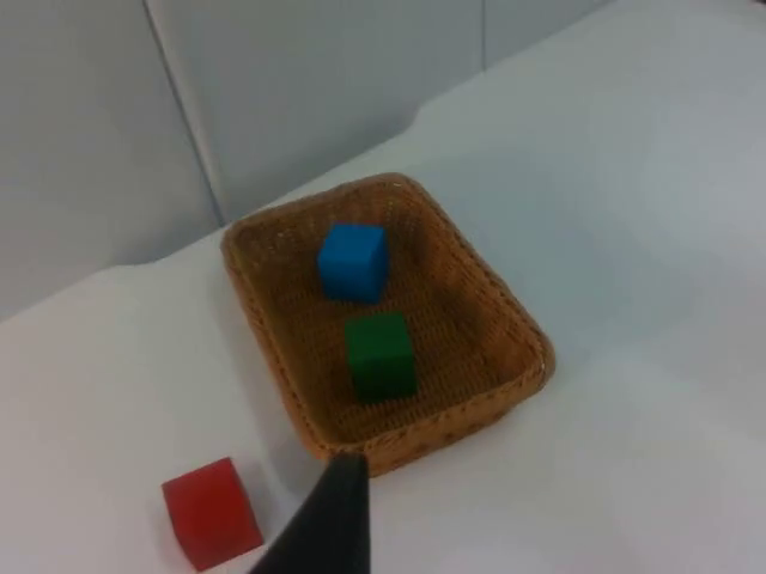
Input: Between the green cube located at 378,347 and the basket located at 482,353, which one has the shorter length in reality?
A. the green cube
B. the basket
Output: A
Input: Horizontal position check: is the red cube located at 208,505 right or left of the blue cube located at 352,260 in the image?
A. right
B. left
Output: B
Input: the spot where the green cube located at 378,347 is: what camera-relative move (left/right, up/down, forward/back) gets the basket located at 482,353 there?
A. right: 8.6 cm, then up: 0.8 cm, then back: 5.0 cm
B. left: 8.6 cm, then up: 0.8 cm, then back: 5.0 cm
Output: B
